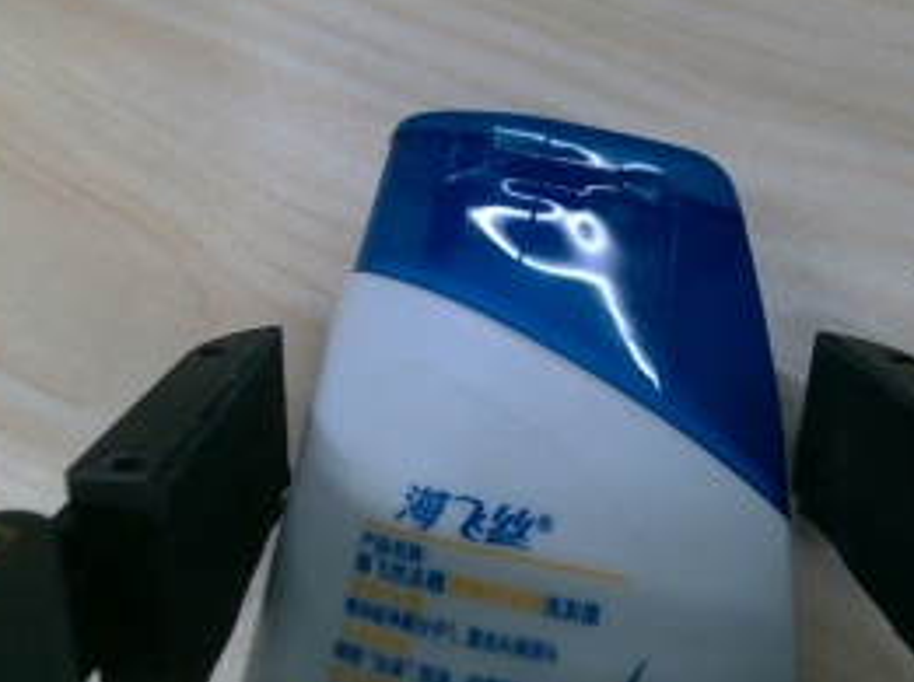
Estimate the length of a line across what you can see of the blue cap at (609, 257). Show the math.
Real size ≈ 4.7 cm
Opposite edges: (398, 137), (768, 348)
Apparent size = √((768 − 398)² + (348 − 137)²) = 426 px
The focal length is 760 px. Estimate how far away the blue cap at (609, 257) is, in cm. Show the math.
Depth = focal length × real size / apparent size = 760 × 4.7 / 426 = 8.4 cm
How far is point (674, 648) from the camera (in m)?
0.071
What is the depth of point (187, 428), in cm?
6.7
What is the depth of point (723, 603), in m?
0.073
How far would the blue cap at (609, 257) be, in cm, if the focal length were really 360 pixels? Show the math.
Depth = focal length × real size / apparent size = 360 × 4.7 / 426 = 4.0 cm
